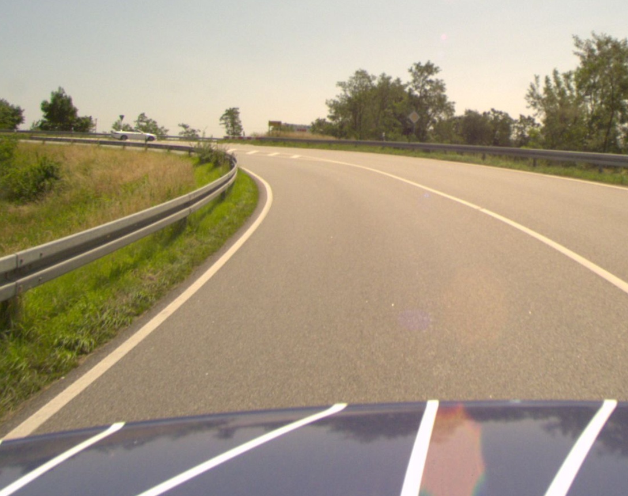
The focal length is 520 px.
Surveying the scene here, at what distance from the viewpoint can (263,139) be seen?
50433 millimetres

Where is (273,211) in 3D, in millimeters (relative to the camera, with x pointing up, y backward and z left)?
(820, -12143, 786)

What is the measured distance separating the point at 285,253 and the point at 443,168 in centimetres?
1388

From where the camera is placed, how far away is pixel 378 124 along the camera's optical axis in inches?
1695

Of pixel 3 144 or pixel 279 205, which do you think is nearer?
pixel 279 205

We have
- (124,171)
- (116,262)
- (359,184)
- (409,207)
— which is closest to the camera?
(116,262)

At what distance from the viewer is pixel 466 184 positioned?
14895mm

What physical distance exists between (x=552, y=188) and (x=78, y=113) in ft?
269

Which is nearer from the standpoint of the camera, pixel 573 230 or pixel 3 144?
pixel 573 230

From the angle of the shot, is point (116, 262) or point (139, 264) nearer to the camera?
point (116, 262)

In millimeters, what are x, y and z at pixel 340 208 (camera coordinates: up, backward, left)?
(855, -11814, -646)

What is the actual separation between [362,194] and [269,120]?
38653 millimetres

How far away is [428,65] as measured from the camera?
38.2 metres

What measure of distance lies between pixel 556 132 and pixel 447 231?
2295cm

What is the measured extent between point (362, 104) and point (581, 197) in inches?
1521

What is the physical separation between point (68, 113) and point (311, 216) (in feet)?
260

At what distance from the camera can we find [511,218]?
904 centimetres

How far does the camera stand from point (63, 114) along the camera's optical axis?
8051cm

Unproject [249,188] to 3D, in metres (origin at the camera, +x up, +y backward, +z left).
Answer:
(1.77, -16.21, 1.76)

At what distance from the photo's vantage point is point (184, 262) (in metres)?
7.61

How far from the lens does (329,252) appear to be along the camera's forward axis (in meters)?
7.82

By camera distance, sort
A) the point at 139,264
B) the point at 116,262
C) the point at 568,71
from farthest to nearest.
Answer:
the point at 568,71 > the point at 139,264 > the point at 116,262

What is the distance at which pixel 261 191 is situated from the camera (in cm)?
1621
